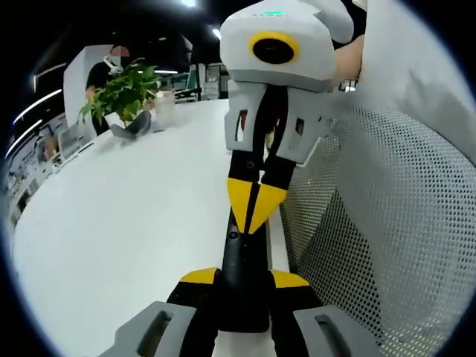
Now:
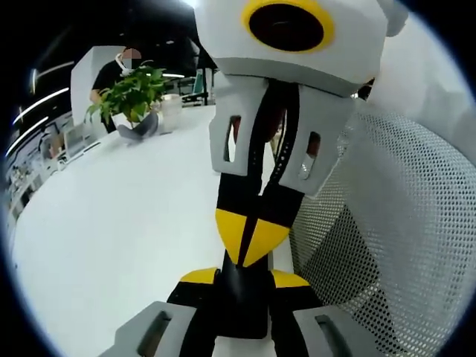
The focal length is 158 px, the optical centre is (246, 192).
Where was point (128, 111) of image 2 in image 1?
[120, 110]
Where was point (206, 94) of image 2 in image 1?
[199, 90]
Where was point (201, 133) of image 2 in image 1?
[194, 130]
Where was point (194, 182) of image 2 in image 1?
[188, 180]
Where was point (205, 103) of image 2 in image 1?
[199, 99]
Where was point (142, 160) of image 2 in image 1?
[135, 159]
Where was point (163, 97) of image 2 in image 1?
[155, 94]
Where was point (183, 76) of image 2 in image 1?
[176, 72]
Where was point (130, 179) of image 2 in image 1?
[124, 180]
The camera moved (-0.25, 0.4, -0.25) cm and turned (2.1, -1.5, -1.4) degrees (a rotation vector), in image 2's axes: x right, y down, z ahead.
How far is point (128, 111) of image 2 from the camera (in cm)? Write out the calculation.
Match in image 1: (120, 110)
Lens distortion: too large to triangulate
Depth ≈ 41.5 cm
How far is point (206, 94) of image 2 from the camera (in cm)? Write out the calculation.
Match in image 1: (199, 90)
Lens distortion: too large to triangulate
Depth ≈ 147.9 cm
